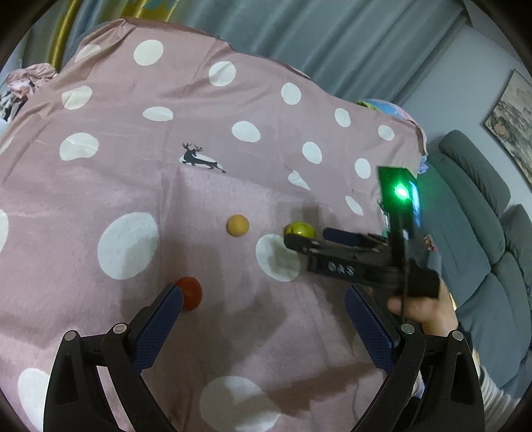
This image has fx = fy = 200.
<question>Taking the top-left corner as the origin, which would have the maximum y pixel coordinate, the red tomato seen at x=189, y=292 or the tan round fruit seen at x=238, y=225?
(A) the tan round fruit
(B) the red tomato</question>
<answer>(B) the red tomato</answer>
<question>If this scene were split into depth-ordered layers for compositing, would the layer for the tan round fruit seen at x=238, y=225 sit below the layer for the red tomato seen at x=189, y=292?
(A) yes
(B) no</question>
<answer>(A) yes</answer>
